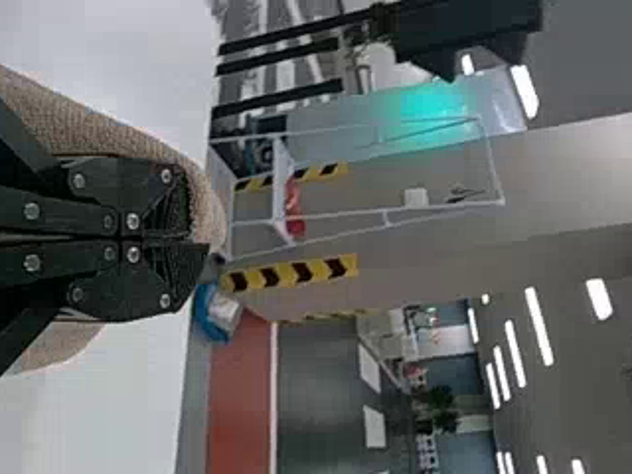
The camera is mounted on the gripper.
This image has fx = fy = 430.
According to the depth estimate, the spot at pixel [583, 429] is 4.68 m from the camera.
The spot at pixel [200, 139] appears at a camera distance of 0.76 m.
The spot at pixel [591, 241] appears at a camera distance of 2.13 m.
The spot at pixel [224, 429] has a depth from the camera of 2.30 m.
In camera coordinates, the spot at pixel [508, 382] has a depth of 8.99 m.
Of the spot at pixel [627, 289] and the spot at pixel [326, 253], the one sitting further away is the spot at pixel [627, 289].
